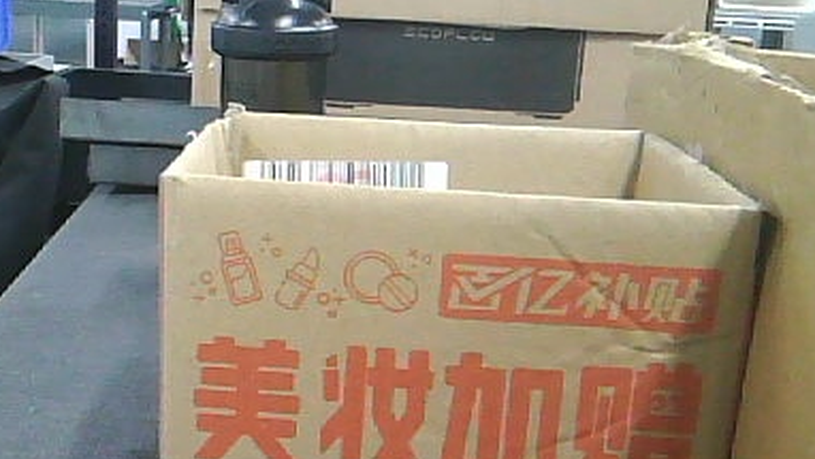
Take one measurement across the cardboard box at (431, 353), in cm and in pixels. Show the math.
Actual size ≈ 19.9 cm
Edges: (162, 330), (736, 381)
Apparent size = √((736 − 162)² + (381 − 330)²) = 576 px
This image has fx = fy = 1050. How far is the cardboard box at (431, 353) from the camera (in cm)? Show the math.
Depth = focal length × actual size / apparent size = 1050 × 19.9 / 576 = 36.3 cm
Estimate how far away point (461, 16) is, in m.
0.888
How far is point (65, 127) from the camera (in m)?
0.991
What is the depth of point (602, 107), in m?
0.899
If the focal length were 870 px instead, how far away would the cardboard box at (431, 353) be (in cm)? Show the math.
Depth = focal length × actual size / apparent size = 870 × 19.9 / 576 = 30.1 cm
